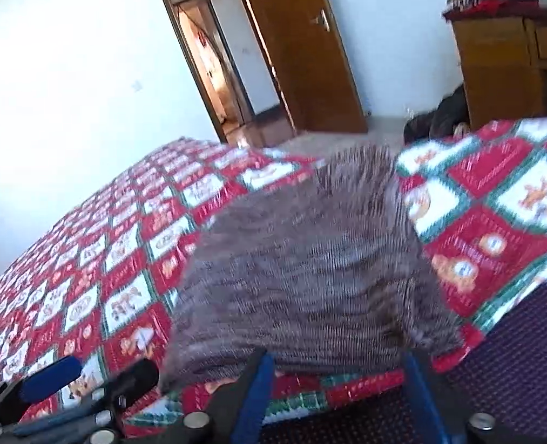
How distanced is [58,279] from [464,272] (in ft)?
2.438

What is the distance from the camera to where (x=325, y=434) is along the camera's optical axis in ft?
0.484

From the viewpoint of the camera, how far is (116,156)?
7.569ft

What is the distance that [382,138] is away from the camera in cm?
218.7

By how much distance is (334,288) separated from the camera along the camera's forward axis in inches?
8.34

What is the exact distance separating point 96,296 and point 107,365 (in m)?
0.185

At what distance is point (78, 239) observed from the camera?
2.650 ft

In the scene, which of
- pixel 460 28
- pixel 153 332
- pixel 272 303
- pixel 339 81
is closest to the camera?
pixel 272 303

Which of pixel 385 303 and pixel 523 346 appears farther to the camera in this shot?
pixel 385 303

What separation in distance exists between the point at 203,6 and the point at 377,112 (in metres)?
3.091

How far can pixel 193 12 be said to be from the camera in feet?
12.186

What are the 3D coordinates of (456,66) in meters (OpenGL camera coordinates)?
(0.958, 0.919, -1.511)

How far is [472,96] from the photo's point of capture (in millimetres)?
1000

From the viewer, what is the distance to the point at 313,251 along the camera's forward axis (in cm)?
24.4

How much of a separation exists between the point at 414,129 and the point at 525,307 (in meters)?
1.607

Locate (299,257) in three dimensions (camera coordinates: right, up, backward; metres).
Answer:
(0.019, -0.026, -0.243)

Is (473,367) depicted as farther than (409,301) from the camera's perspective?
No

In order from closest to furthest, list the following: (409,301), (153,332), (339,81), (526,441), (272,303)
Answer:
1. (526,441)
2. (409,301)
3. (272,303)
4. (153,332)
5. (339,81)

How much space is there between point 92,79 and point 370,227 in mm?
2603

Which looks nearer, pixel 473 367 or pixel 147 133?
pixel 473 367

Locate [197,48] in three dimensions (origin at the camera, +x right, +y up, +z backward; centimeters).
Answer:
(-109.2, 231.6, -394.1)

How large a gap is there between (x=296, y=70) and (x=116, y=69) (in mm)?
1470

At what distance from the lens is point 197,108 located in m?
2.520
